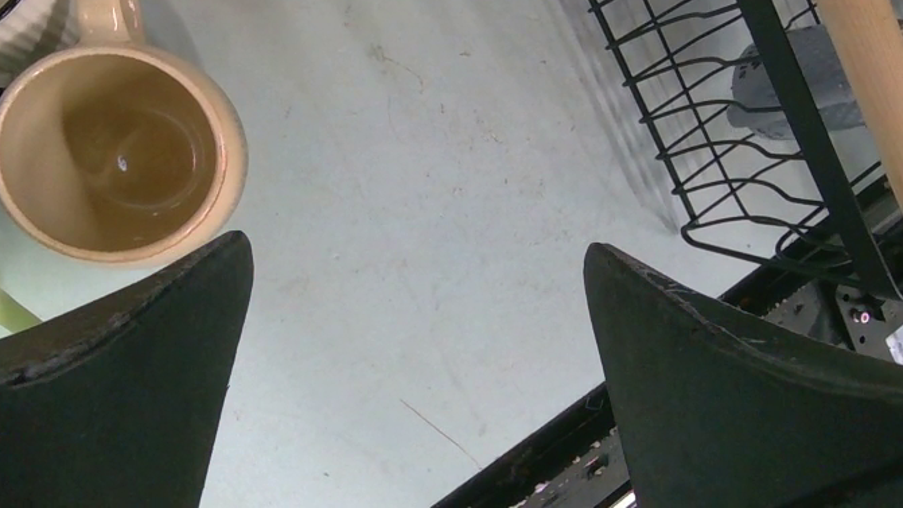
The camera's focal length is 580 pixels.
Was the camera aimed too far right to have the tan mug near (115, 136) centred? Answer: yes
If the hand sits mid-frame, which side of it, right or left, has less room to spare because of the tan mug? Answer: left
